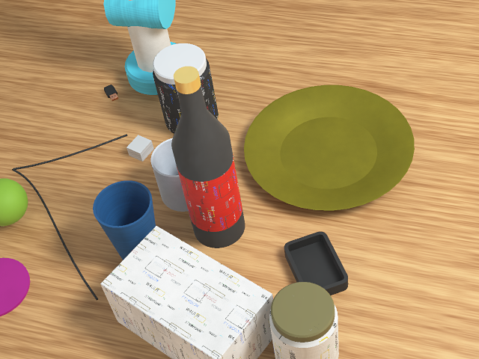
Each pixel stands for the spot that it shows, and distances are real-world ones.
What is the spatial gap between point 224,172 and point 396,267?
27.4 centimetres

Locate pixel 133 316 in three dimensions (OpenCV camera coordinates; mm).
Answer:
(-135, 175, 991)

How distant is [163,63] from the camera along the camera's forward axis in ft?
3.905

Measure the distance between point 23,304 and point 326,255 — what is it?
430 millimetres

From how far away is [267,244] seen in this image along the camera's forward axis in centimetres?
111.3

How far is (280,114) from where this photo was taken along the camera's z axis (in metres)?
1.255

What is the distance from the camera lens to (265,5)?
1.464 m

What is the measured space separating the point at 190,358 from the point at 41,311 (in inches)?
9.86

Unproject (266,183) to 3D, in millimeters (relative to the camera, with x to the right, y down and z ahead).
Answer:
(40, 6, 1159)

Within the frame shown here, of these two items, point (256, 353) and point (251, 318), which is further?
point (256, 353)

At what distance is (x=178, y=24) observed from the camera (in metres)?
1.457

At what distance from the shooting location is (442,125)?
4.008ft

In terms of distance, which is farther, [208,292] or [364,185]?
[364,185]

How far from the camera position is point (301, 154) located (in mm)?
1210

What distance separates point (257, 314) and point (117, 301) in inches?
7.31

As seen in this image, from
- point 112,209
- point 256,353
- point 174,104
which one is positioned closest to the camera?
point 256,353

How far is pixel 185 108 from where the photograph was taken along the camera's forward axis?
938 mm
